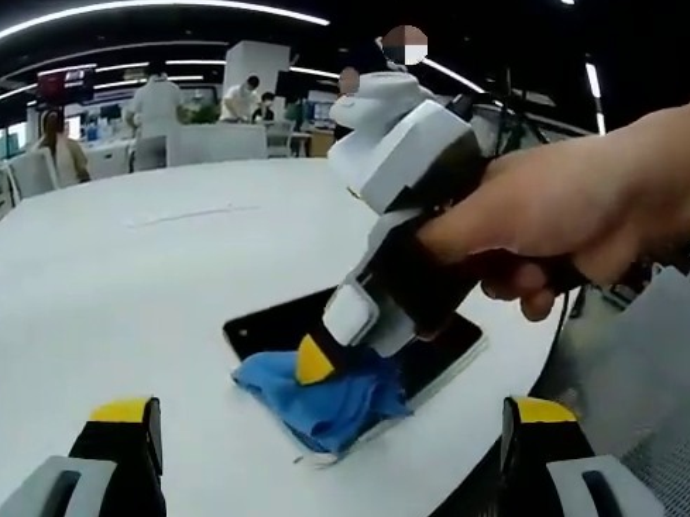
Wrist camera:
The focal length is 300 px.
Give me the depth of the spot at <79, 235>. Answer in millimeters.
It's about 446 mm away.
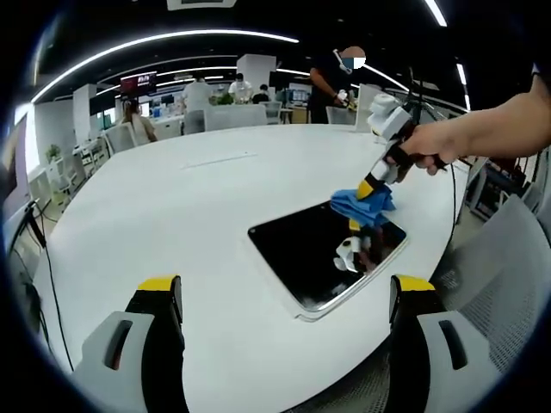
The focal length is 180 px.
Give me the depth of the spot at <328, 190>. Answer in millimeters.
It's about 424 mm away.
